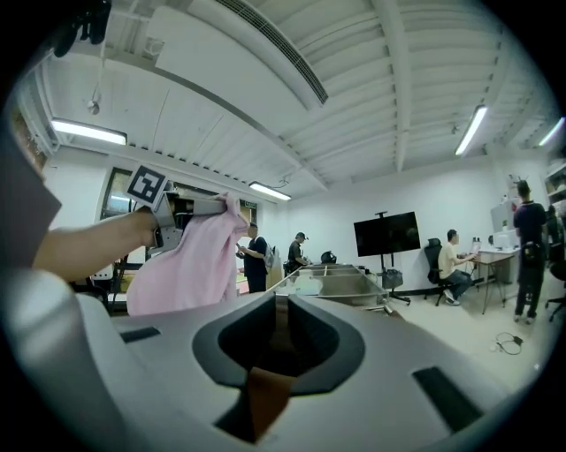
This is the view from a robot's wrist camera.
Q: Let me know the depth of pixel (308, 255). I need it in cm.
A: It's about 356.0 centimeters away.
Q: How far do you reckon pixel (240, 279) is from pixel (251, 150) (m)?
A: Straight line: 2.874 meters.
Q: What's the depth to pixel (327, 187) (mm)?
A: 3413 millimeters or so.
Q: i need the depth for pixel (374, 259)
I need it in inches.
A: 102.4 inches, roughly.
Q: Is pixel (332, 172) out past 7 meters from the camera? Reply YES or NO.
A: NO
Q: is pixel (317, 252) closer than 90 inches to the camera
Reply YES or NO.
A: NO
